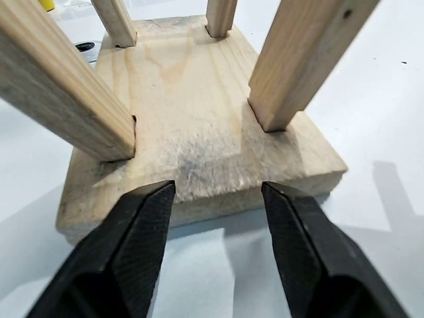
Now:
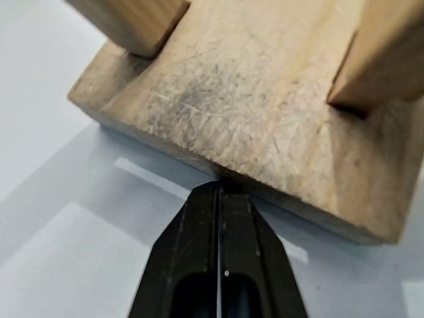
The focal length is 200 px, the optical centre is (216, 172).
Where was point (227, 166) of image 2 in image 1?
moved
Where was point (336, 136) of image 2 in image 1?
moved
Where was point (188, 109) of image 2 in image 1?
moved
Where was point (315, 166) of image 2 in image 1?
moved
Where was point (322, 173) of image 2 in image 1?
moved
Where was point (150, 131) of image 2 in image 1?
moved
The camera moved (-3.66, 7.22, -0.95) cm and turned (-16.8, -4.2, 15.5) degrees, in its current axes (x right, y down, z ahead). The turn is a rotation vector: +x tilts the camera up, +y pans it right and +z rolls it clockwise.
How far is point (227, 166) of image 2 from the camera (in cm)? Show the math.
Same point in image 1: it moved, so can't triangulate
Estimated depth ≈ 7.3 cm
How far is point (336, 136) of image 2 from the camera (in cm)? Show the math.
Same point in image 1: it moved, so can't triangulate
Estimated depth ≈ 6.9 cm
